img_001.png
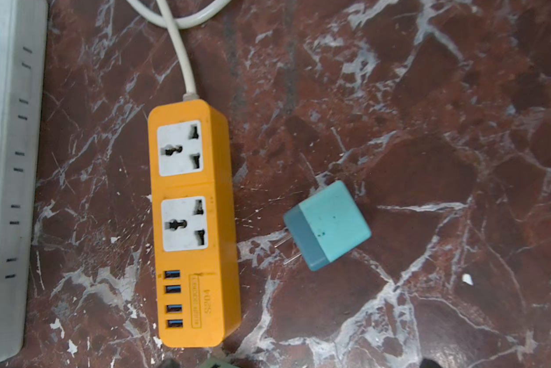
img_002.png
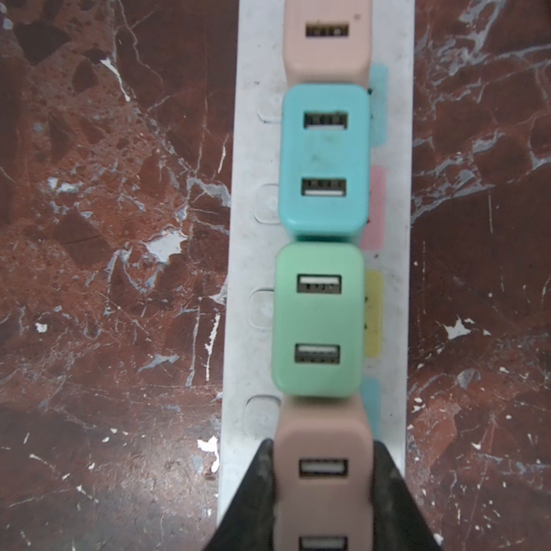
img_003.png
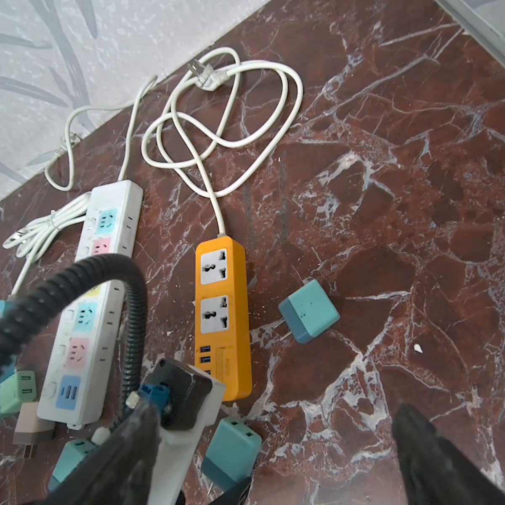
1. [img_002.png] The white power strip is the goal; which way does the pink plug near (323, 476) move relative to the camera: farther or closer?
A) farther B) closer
A)
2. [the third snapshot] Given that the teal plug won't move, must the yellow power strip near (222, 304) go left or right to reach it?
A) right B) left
A)
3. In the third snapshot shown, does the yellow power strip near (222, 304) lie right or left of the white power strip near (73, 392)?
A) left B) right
B)
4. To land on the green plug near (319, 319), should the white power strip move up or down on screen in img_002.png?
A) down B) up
A)
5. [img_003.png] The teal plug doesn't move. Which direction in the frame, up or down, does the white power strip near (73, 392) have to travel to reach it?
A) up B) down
A)
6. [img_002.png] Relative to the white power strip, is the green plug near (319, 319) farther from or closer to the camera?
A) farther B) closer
B)
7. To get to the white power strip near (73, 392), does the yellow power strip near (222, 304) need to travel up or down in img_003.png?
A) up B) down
B)
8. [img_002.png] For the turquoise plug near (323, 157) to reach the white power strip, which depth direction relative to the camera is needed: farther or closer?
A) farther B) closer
A)
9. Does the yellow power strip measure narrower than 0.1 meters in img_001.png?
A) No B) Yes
B)
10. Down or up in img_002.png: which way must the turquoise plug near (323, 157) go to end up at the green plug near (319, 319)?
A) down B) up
A)
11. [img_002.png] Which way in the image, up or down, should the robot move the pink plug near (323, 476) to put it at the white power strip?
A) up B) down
A)
